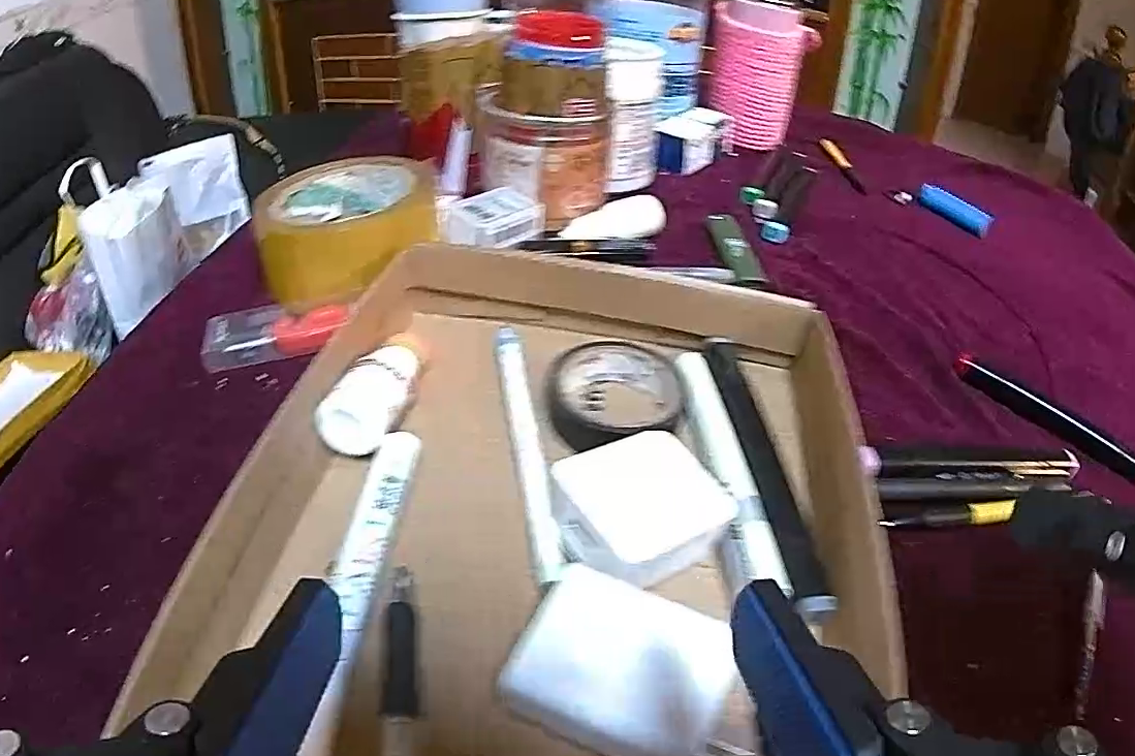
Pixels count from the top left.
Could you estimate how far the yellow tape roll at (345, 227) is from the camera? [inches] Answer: Maybe 11.9 inches.
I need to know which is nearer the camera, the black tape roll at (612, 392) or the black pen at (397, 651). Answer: I'd say the black pen.
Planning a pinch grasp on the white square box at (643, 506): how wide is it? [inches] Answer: I'd estimate 2.3 inches.
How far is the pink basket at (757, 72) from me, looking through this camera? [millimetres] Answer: Its depth is about 475 millimetres.
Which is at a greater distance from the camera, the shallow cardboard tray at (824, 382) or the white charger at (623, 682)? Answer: That would be the shallow cardboard tray.
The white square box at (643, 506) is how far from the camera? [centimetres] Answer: Maybe 20.1 centimetres.
